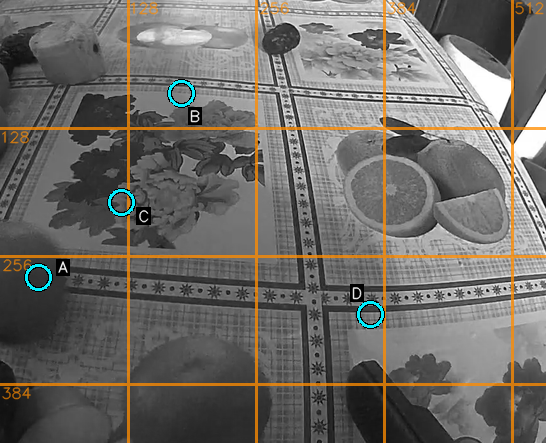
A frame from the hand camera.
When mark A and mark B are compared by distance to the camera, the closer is mark A.
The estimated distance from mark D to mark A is 105 mm.
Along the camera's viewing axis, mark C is 142 mm out.
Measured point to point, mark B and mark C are 78 mm apart.
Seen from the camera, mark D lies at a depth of 128 mm.
